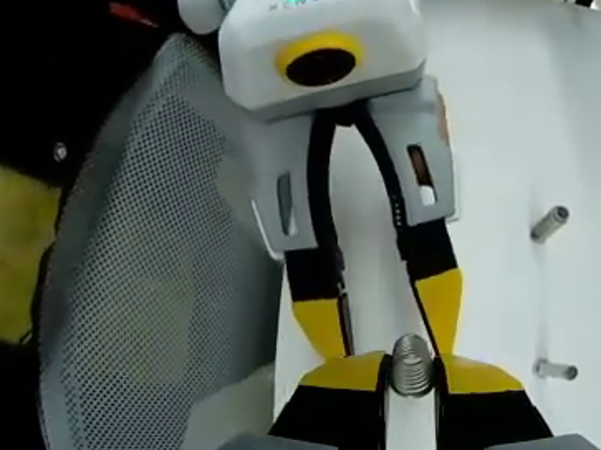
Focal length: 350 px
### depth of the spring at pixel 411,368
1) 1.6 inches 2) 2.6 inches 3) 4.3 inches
3) 4.3 inches

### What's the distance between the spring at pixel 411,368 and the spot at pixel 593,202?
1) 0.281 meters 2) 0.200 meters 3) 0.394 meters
1) 0.281 meters

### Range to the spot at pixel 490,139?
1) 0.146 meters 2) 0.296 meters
2) 0.296 meters

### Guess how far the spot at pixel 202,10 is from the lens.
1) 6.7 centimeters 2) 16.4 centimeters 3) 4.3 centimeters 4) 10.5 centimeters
4) 10.5 centimeters

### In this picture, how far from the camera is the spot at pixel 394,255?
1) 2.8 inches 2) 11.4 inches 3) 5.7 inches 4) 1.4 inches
2) 11.4 inches

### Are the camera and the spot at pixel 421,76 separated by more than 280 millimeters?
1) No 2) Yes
1) No

